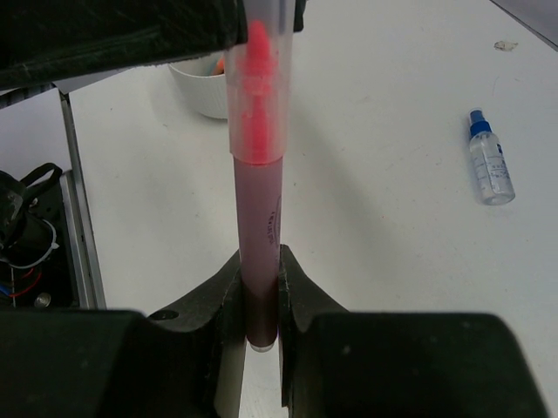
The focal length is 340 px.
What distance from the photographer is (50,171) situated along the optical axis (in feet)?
1.608

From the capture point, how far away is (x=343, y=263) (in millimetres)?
388

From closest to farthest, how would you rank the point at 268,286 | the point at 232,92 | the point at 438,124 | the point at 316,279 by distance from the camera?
the point at 232,92 < the point at 268,286 < the point at 316,279 < the point at 438,124

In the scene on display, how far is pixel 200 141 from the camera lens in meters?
0.492

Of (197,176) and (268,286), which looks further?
(197,176)

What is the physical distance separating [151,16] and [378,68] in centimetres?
52.0

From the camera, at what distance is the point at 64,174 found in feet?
1.612

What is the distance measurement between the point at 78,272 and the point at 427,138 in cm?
47.6

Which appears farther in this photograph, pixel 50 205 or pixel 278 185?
pixel 50 205

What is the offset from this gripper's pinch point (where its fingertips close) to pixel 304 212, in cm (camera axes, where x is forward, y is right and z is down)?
(27.2, 3.8, -1.8)

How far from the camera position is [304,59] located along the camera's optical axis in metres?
0.544

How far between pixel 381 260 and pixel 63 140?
0.495 meters

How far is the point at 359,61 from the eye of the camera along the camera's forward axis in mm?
528

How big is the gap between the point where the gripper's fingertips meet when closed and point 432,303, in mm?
277

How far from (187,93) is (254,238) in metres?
0.418

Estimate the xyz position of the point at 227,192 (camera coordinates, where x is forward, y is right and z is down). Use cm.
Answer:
(44.8, -6.7, -2.8)

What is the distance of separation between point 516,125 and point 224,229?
40.3 centimetres

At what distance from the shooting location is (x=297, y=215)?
0.421m

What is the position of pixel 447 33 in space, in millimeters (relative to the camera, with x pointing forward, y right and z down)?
(534, 266, -286)

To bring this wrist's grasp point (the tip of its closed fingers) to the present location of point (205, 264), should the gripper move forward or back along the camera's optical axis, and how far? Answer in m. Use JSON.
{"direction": "forward", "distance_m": 0.257}

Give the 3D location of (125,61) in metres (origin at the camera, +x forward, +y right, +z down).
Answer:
(0.070, -0.032, -0.032)

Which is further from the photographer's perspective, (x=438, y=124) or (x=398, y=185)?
(x=438, y=124)

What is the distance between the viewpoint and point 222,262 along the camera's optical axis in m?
0.405

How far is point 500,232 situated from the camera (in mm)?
382

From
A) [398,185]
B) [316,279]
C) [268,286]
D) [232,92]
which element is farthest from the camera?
[398,185]

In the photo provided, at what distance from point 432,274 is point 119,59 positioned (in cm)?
37.4

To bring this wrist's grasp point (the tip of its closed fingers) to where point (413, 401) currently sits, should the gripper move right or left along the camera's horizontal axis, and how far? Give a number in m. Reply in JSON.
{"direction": "right", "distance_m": 0.018}
